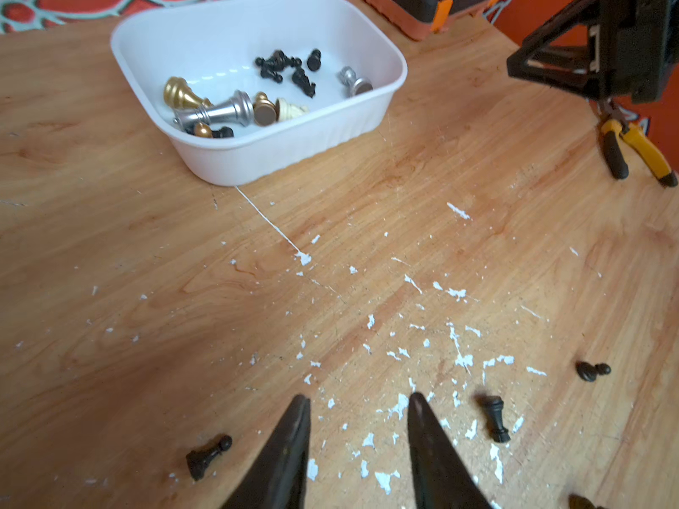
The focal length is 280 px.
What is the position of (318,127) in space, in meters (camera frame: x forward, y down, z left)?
(0.255, -0.107, 0.017)

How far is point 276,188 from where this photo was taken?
27.9cm

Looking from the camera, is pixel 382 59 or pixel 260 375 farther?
pixel 382 59

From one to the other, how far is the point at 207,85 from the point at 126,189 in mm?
140

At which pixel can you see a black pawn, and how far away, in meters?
[208, 457], 0.180 meters

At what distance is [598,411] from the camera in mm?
234

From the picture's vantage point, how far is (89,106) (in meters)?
0.283

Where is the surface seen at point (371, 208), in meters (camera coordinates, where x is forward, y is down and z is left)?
(0.286, -0.043, -0.033)

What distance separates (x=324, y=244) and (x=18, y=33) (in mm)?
376

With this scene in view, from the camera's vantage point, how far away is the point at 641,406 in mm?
241

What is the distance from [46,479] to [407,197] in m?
0.319

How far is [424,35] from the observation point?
1.396 feet

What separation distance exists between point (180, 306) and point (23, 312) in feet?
0.308

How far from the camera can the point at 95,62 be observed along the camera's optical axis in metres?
0.308

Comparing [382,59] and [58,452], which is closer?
[58,452]

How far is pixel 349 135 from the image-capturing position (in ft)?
0.984

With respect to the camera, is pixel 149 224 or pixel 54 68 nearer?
pixel 149 224

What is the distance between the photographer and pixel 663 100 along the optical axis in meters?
0.433

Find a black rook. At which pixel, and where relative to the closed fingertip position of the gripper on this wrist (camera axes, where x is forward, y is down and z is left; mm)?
(497, 418), offset (113, 67, -112)
